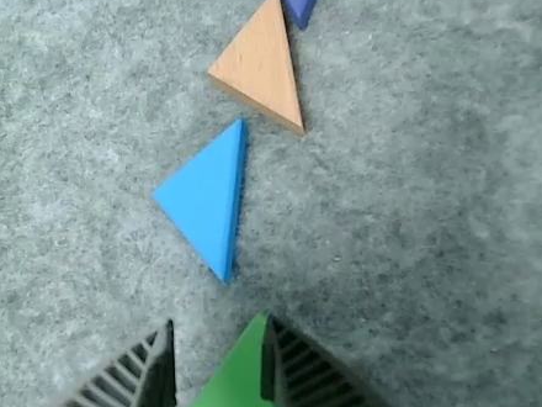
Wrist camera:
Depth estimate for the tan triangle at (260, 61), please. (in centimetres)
16.6 centimetres
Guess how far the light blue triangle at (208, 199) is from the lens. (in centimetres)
16.0 centimetres
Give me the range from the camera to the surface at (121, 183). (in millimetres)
177 millimetres
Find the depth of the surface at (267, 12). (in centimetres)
17.0 centimetres
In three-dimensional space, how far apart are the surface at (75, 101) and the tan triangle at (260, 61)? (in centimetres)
6.9 centimetres
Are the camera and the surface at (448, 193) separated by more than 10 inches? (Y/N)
N
